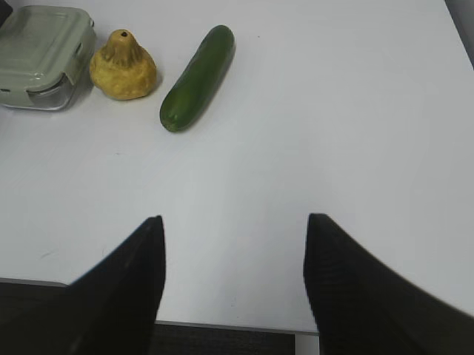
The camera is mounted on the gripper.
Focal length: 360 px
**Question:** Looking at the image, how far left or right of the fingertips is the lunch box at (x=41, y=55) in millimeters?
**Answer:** left 203

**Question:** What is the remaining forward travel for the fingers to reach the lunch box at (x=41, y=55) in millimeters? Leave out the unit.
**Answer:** 315

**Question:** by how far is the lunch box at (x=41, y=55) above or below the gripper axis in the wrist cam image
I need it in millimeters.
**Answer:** up 17

